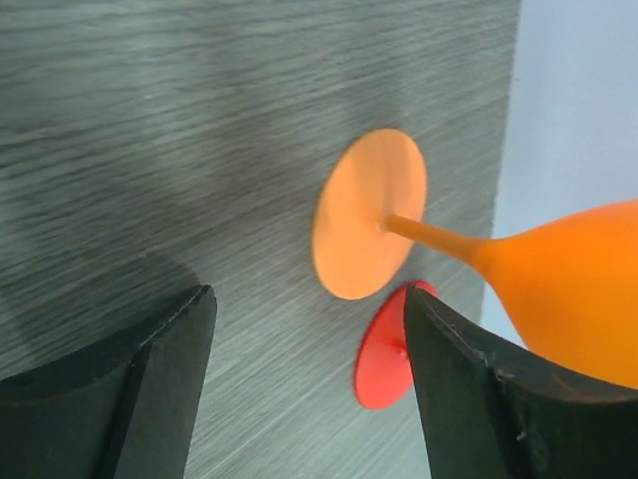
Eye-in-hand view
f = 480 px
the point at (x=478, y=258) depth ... 7 in
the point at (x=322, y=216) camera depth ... 7 in
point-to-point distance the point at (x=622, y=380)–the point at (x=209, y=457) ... 5 in
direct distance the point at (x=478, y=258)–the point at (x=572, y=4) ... 8 in
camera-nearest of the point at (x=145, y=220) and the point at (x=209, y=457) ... The point at (x=145, y=220)
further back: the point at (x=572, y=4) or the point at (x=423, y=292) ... The point at (x=572, y=4)
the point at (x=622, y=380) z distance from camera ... 5 in
